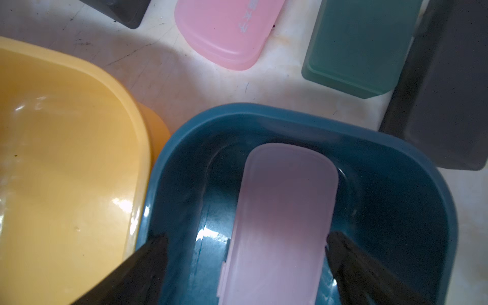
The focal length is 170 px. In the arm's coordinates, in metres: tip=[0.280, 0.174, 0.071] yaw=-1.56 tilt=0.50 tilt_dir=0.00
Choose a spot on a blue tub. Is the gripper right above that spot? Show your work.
Blue tub: at (396, 185)
Going straight down, the gripper lands at: (250, 219)
Gap right in the image ≈ 0.099 m
Gap up in the image ≈ 0.030 m
Image right, in the arm's axes = (cos(yaw), sin(yaw)) = (cos(-1.56), sin(-1.56)) = (0.011, -1.000)
Image up, in the arm's axes = (-sin(yaw), cos(yaw)) = (1.000, 0.011)
Move = gap right × image right + gap up × image up = 0.099 × (0.011, -1.000) + 0.030 × (1.000, 0.011) = (0.031, -0.099) m
New position = tip + move = (0.280, 0.174) + (0.031, -0.099) = (0.311, 0.075) m
Distance to move = √(0.031² + (-0.099)²) = 0.104 m
Lined up (within 0.02 m)? 0.104 ≥ 0.02, so no
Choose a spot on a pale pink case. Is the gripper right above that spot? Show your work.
Pale pink case: at (285, 211)
Going straight down, the gripper lands at: (250, 219)
Gap right in the image ≈ 0.028 m
Gap up in the image ≈ 0.007 m
Image right, in the arm's axes = (cos(yaw), sin(yaw)) = (cos(-1.56), sin(-1.56)) = (0.011, -1.000)
Image up, in the arm's axes = (-sin(yaw), cos(yaw)) = (1.000, 0.011)
Move = gap right × image right + gap up × image up = 0.028 × (0.011, -1.000) + 0.007 × (1.000, 0.011) = (0.007, -0.028) m
New position = tip + move = (0.280, 0.174) + (0.007, -0.028) = (0.287, 0.146) m
Distance to move = √(0.007² + (-0.028)²) = 0.029 m
Lined up (within 0.02 m)? 0.029 ≥ 0.02, so no
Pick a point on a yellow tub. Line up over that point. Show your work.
Yellow tub: at (66, 171)
Going straight down, the gripper lands at: (250, 219)
Gap right in the image ≈ -0.168 m
Gap up in the image ≈ 0.035 m
Image right, in the arm's axes = (cos(yaw), sin(yaw)) = (cos(-1.56), sin(-1.56)) = (0.011, -1.000)
Image up, in the arm's axes = (-sin(yaw), cos(yaw)) = (1.000, 0.011)
Move = gap right × image right + gap up × image up = -0.168 × (0.011, -1.000) + 0.035 × (1.000, 0.011) = (0.033, 0.168) m
New position = tip + move = (0.280, 0.174) + (0.033, 0.168) = (0.313, 0.342) m
Distance to move = √(0.033² + 0.168²) = 0.171 m
Already lined up (within 0.02 m)? 0.171 ≥ 0.02, so no
